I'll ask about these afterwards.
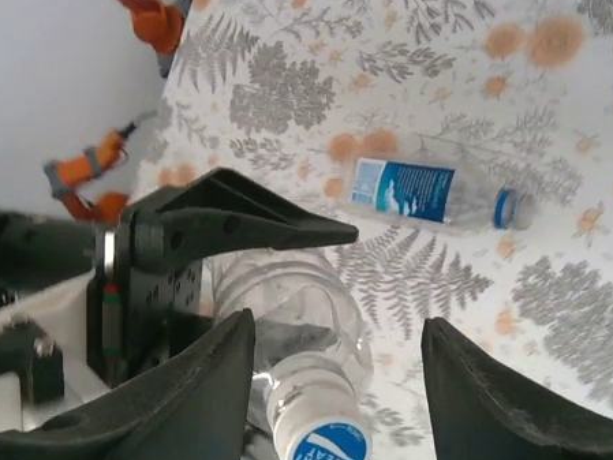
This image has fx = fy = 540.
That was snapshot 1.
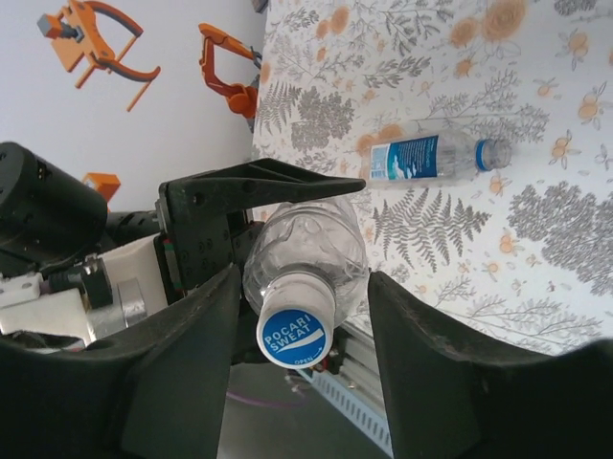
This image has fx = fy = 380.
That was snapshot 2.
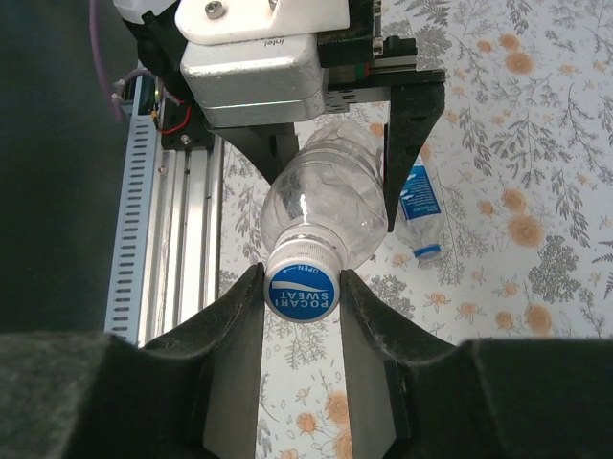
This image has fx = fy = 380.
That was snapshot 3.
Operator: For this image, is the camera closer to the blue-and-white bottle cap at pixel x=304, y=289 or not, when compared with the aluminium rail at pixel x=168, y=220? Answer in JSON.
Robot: {"answer": true}
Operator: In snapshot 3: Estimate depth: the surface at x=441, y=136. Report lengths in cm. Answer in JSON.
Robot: {"answer_cm": 51.1}
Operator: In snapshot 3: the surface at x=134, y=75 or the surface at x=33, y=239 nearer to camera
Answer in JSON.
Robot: {"answer": "surface at x=33, y=239"}
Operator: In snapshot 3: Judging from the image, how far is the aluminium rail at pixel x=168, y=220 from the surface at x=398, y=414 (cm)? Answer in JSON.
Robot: {"answer_cm": 46.7}
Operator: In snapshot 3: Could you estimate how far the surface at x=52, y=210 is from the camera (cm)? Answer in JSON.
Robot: {"answer_cm": 49.0}
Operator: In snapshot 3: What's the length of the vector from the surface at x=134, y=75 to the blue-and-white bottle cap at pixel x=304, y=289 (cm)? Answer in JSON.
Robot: {"answer_cm": 54.5}
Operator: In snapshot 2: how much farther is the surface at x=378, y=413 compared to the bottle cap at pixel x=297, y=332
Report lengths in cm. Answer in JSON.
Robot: {"answer_cm": 35.1}
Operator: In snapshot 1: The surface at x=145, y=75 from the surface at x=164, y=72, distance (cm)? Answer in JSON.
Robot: {"answer_cm": 3.1}
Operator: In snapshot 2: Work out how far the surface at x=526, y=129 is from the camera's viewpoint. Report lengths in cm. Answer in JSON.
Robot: {"answer_cm": 34.7}
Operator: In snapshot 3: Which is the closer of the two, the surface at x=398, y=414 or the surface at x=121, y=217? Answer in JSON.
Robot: {"answer": "surface at x=398, y=414"}
